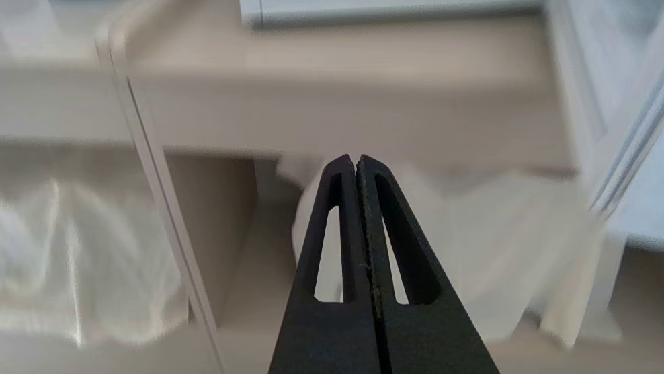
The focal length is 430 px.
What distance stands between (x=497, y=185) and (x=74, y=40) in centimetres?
55.7

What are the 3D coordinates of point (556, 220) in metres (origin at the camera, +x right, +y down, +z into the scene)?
(0.318, 0.047, 0.631)

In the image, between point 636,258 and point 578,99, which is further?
point 636,258

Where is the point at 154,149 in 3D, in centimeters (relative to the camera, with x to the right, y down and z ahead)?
(-20.7, -4.4, 50.3)

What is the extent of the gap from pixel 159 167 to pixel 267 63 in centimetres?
19.6

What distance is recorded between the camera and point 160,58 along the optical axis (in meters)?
0.436

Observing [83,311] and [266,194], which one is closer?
[83,311]

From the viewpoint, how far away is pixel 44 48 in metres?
0.453

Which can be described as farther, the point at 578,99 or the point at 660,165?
the point at 578,99

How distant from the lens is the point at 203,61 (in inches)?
16.97

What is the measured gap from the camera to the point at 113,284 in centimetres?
75.5

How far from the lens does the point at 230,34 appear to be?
1.567ft

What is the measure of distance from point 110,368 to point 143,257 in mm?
308

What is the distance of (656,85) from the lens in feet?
0.619

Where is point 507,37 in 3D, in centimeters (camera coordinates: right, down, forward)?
(18.9, -16.2, 47.8)

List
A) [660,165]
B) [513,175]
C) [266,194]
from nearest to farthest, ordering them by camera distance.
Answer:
[660,165], [513,175], [266,194]

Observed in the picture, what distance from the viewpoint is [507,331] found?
74.5 cm

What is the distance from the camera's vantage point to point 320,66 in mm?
424

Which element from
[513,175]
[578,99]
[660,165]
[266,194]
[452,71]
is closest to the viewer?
[660,165]

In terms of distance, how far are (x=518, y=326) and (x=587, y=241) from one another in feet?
0.665

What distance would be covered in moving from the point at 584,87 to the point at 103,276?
2.491 feet

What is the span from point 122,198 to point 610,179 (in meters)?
0.704

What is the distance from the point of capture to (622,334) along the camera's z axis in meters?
0.762
